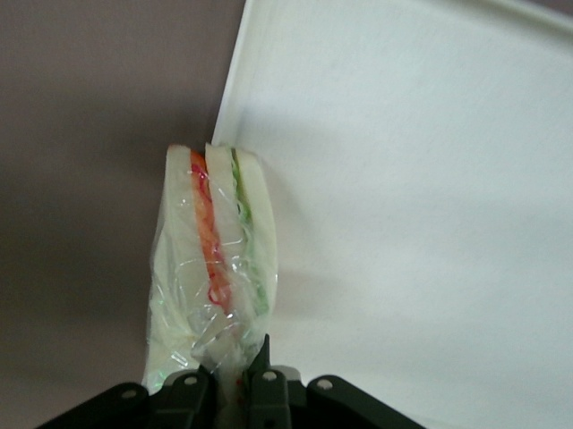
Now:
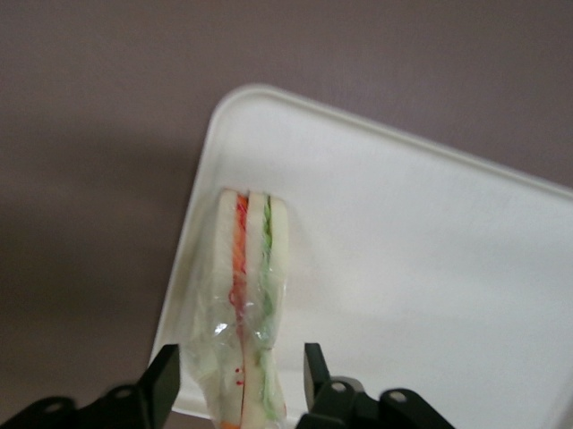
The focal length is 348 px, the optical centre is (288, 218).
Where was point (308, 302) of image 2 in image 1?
[372, 264]
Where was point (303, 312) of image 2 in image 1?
[365, 277]
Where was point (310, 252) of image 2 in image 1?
[379, 197]
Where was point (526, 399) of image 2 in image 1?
out of view
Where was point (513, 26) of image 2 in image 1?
out of view
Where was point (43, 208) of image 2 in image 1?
[28, 132]
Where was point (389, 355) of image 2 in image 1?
[472, 335]
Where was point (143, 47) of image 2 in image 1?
out of view
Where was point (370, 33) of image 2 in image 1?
out of view
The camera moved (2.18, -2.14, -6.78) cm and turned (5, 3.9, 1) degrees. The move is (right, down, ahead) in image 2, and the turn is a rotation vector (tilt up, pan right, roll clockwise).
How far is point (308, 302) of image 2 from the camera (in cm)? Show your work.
Same point in image 1: (372, 264)
Lens distortion: small
Corrected for the turn = (372, 264) rotated by (-5, -3.9, -1) degrees = (349, 293)
Disparity in x = 349 - 308 = 41 px
Pixels from centre = 349 - 288 = 61 px
Depth = (focal length × move right - pixels from centre × move ahead) / disparity = (348 × 2.18 - 61 × (-6.78)) / 41 = (758.64 - (-413.58)) / 41 = 1172.22 / 41 = 28.6 cm
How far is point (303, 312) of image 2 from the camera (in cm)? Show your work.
Same point in image 1: (365, 277)
Lens distortion: small
Corrected for the turn = (365, 277) rotated by (-5, -3.9, -1) degrees = (343, 307)
Disparity in x = 343 - 303 = 40 px
Pixels from centre = 343 - 288 = 55 px
Depth = (focal length × move right - pixels from centre × move ahead) / disparity = (348 × 2.18 - 55 × (-6.78)) / 40 = (758.64 - (-372.9)) / 40 = 1131.54 / 40 = 28.3 cm
